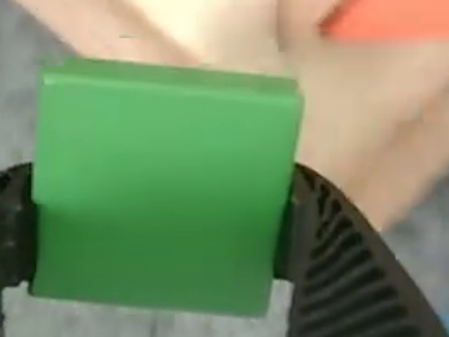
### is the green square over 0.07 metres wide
No.

